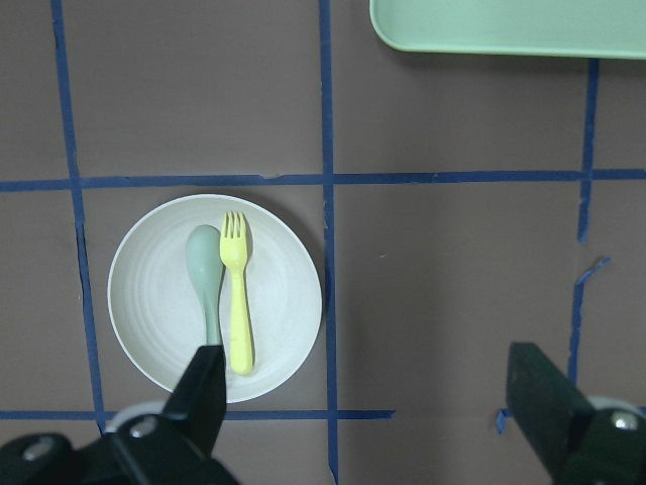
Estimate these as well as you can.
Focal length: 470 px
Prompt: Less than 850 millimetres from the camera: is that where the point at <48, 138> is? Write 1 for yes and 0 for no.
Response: 1

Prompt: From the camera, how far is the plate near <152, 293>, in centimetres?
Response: The depth is 45.5 centimetres.

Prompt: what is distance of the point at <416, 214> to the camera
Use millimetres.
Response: The point at <416, 214> sits about 443 millimetres away.

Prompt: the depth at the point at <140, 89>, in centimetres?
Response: 42.8 centimetres or so.

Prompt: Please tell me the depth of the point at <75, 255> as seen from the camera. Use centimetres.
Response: Maybe 45.5 centimetres.

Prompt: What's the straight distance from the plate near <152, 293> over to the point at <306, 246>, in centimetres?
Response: It comes to 15.5 centimetres.

